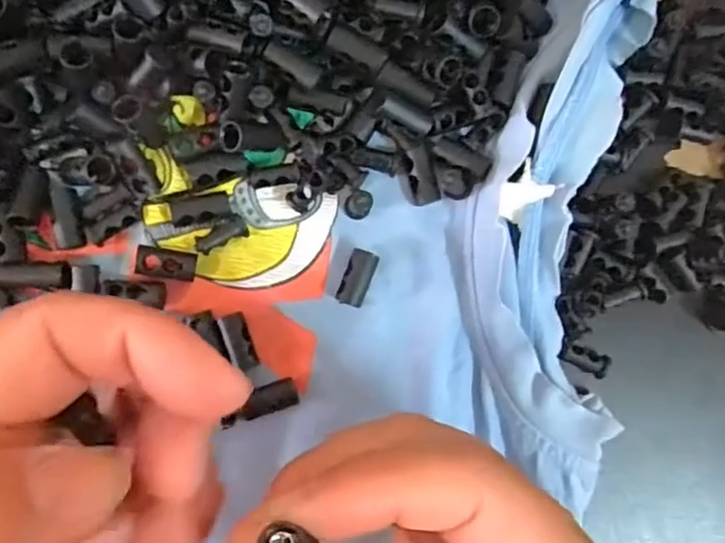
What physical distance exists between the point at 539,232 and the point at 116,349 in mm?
138

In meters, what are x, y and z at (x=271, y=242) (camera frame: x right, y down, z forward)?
(-0.029, -0.009, 0.202)

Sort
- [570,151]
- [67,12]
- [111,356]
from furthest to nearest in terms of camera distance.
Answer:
[570,151] > [67,12] > [111,356]

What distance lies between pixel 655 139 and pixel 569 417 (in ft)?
0.322

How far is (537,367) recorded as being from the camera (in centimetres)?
20.2

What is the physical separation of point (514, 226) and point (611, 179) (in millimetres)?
39

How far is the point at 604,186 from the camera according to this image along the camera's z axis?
8.32 inches

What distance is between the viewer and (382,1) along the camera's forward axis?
190mm

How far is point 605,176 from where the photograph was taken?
21.2 centimetres

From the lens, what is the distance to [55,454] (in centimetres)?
11.8

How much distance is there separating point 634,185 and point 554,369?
6.8 cm

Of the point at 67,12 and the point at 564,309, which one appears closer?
the point at 67,12

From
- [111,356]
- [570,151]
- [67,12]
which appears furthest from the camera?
[570,151]

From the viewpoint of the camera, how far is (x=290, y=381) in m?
0.200

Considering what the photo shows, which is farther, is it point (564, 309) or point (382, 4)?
point (564, 309)

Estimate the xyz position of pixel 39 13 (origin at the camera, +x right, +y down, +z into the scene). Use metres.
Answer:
(-0.090, -0.072, 0.176)

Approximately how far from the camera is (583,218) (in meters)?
0.206

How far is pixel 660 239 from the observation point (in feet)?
0.700

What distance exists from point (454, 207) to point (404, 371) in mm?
57

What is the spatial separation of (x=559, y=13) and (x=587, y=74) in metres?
0.029

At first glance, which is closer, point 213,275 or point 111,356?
point 111,356

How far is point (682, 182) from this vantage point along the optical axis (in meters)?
0.215

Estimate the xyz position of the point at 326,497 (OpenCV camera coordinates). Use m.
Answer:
(-0.007, 0.044, 0.122)
